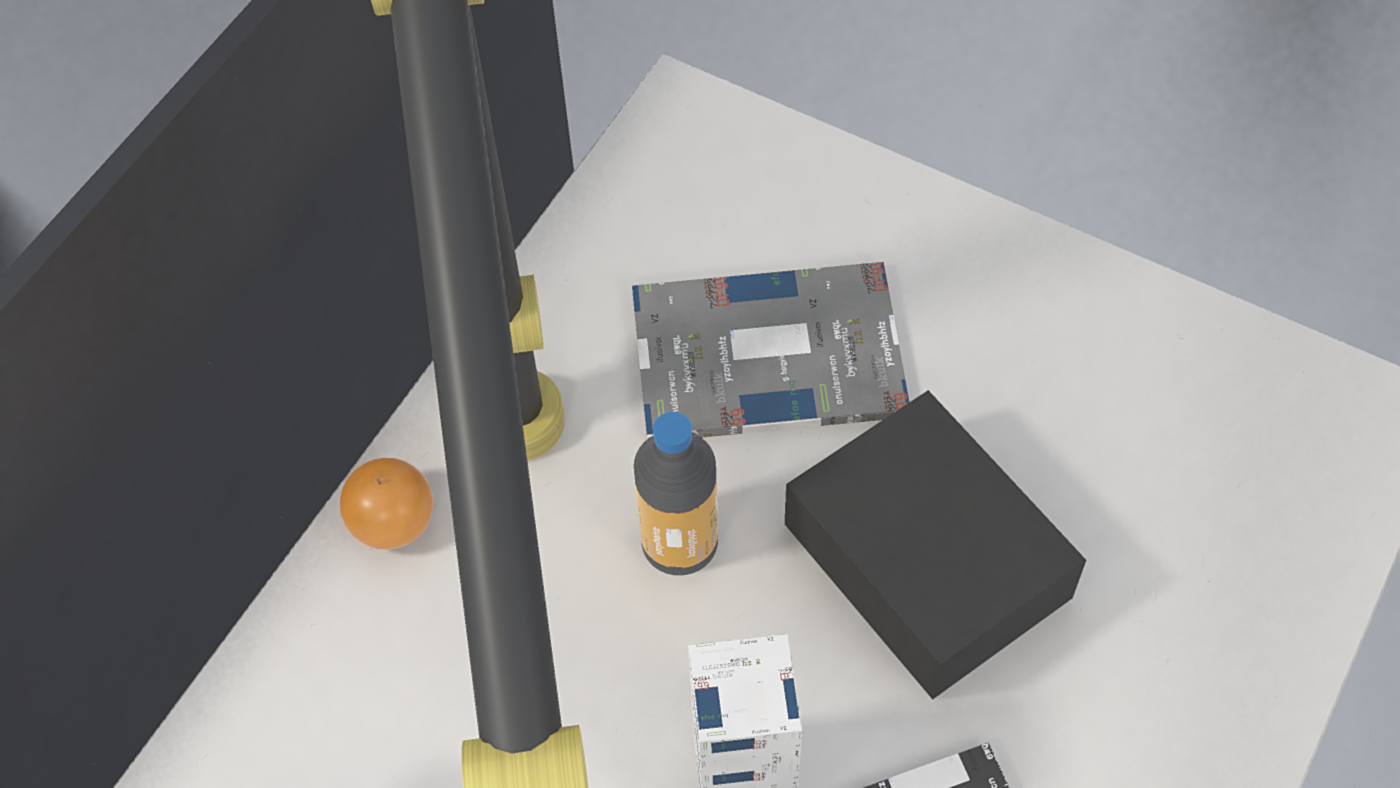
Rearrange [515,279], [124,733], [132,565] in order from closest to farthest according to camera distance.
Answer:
[515,279]
[132,565]
[124,733]

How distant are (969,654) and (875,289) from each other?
38.3 cm

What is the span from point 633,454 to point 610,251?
22.1cm

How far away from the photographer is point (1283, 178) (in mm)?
2959

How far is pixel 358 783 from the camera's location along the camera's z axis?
1.498 meters

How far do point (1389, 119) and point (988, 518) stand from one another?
5.955 feet

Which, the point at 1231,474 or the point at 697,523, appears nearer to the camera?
the point at 697,523

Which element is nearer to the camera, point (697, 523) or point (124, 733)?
point (697, 523)

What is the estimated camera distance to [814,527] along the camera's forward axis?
5.064ft

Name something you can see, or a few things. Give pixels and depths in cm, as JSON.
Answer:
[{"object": "book", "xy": [770, 350], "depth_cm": 168.6}]

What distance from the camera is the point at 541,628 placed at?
106.7 cm

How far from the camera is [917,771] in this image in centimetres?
148.1

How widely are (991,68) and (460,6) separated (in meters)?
2.071

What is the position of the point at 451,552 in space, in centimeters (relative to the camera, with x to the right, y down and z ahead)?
(-21.4, 13.6, 160.2)

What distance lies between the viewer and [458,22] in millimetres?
1131

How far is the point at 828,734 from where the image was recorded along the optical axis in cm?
151.2

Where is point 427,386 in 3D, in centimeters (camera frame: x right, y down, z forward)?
(-24.7, -0.7, 168.8)

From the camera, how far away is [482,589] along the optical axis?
106.2 cm
